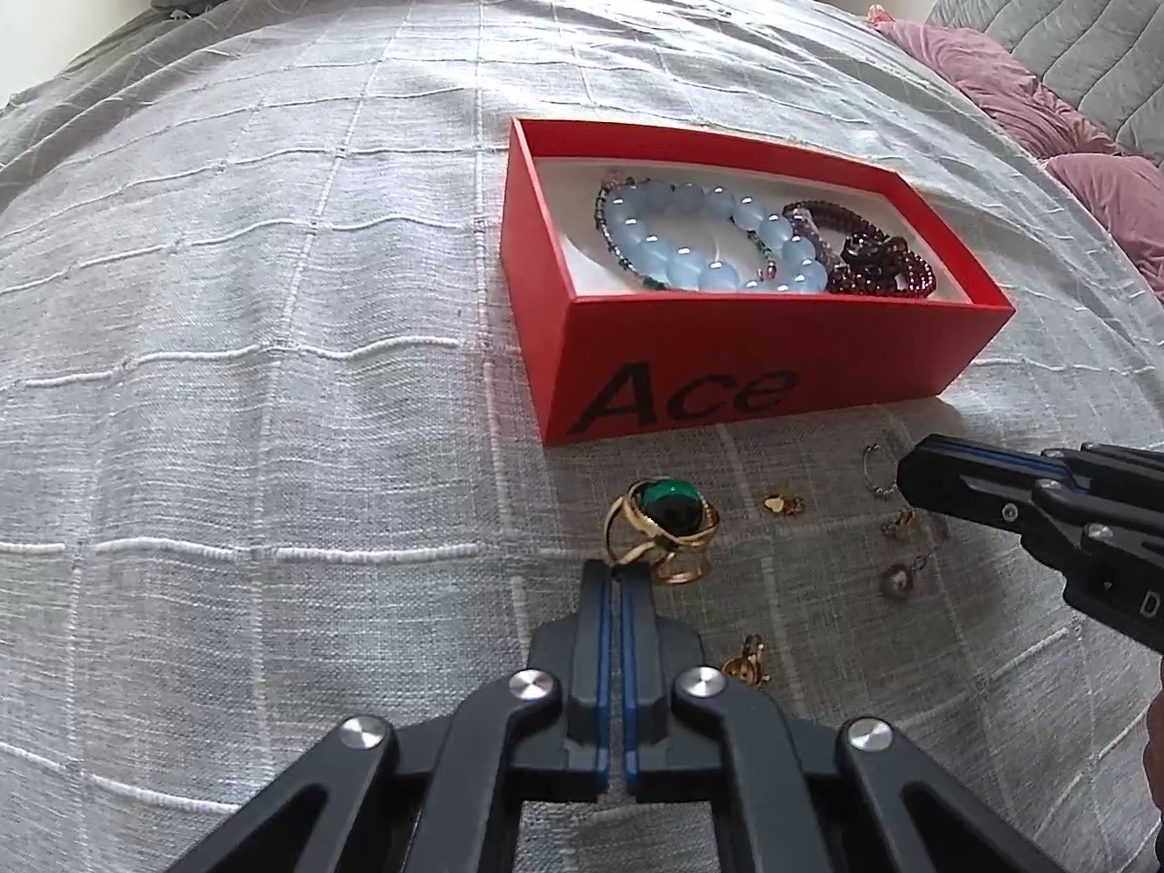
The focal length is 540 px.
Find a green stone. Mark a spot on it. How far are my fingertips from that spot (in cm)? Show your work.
Where the fingertips would meet: pixel (612, 584), depth: about 13.1 cm
Green stone: pixel (672, 501), depth: about 11.9 cm
Forward = object depth - fingertip depth = 11.9 - 13.1 = -1.2 cm
Right of the fingertips: about 1.3 cm
Down from the fingertips: about -2.2 cm
Straight-line distance = sqrt(forward^2 + right^2 + down^2) = sqrt((-1.2)^2 + 1.3^2 + (-2.2)^2) = 2.8 cm
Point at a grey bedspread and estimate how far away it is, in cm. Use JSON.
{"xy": [248, 489], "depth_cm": 12.7}
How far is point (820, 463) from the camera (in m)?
0.171
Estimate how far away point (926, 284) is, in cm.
17.8
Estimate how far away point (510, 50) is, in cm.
32.2
